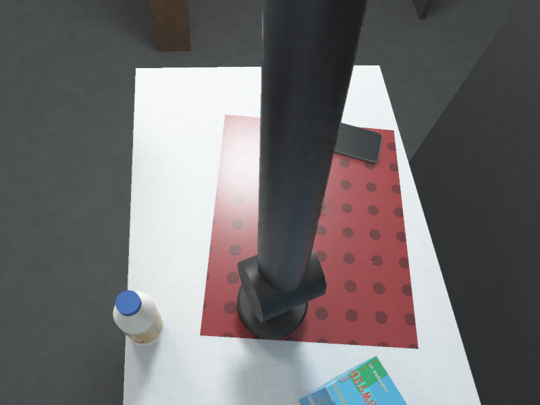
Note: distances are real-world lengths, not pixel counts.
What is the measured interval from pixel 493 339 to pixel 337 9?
102.1 cm

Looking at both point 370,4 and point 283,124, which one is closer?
point 283,124

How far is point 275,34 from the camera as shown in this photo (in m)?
0.272

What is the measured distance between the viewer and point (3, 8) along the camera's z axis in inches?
85.90

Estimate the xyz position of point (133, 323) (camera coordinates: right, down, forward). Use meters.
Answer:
(-0.177, 0.157, 0.572)

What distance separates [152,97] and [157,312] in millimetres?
465

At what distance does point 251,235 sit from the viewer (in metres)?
0.774

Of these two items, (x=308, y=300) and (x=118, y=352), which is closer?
(x=308, y=300)

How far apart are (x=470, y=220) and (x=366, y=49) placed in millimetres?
1453

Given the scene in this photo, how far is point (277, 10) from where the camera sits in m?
0.258

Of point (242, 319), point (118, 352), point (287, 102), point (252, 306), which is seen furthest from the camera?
point (118, 352)

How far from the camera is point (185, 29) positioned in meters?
2.044

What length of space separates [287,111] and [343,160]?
572mm

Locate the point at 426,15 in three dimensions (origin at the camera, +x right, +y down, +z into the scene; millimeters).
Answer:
(855, -1025, 2418)

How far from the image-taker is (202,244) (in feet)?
2.491

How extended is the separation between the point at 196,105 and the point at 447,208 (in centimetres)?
73.6

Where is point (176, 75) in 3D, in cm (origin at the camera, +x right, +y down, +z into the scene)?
(-19.6, -26.6, 92.9)

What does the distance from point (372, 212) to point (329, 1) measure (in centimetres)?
61.1

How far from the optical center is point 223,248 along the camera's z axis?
2.487ft

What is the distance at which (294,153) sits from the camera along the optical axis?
0.346 meters

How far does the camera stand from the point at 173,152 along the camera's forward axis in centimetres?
84.0

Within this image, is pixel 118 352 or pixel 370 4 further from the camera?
pixel 370 4

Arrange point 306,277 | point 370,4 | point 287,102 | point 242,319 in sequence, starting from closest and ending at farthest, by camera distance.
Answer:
point 287,102 < point 306,277 < point 242,319 < point 370,4
